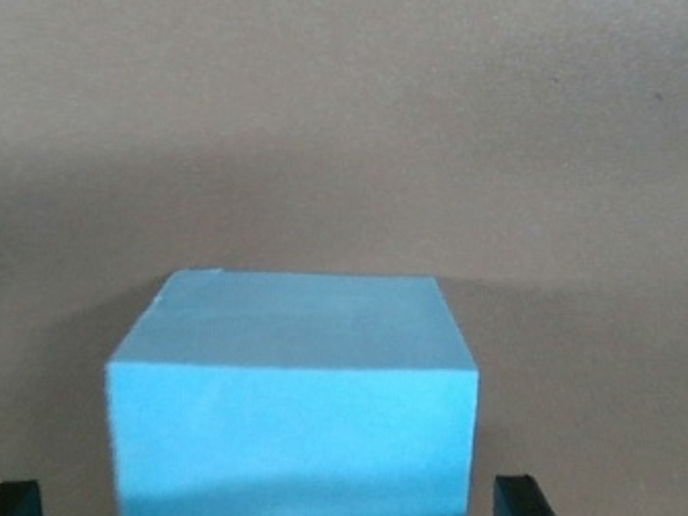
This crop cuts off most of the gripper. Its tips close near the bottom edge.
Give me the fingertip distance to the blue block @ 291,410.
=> 0.048 meters in a straight line.
